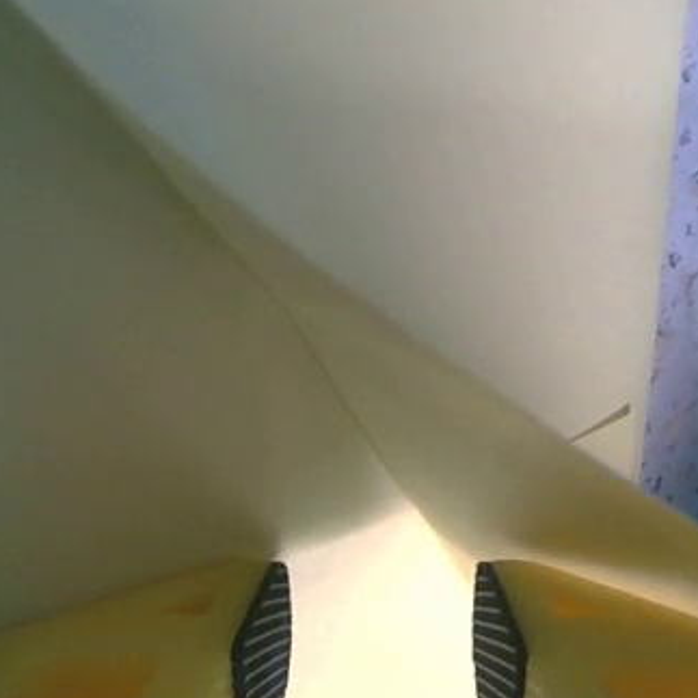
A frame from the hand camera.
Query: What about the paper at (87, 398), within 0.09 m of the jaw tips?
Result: yes
